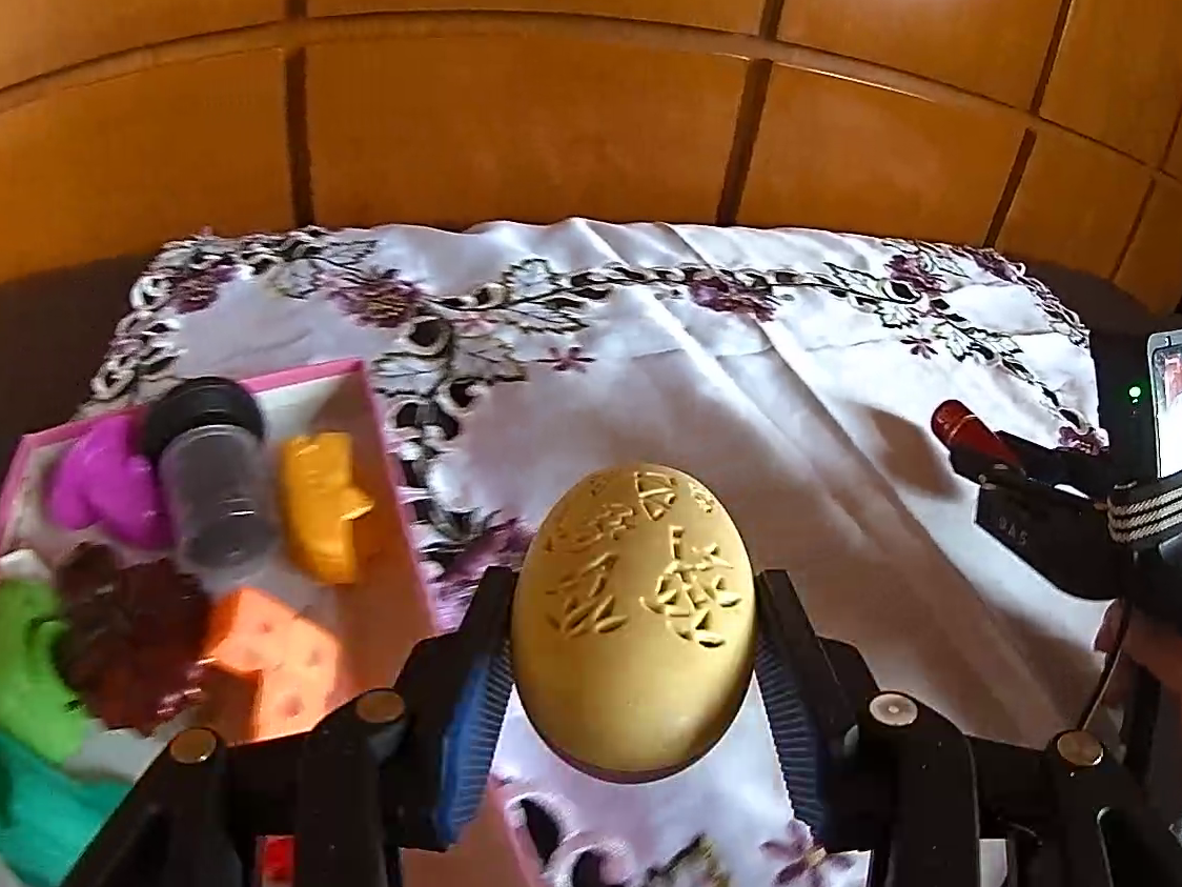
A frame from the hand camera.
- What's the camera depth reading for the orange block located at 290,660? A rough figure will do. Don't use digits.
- Seventeen centimetres
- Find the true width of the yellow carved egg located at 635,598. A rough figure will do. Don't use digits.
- Four centimetres
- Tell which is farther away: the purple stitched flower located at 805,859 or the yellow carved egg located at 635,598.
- The purple stitched flower
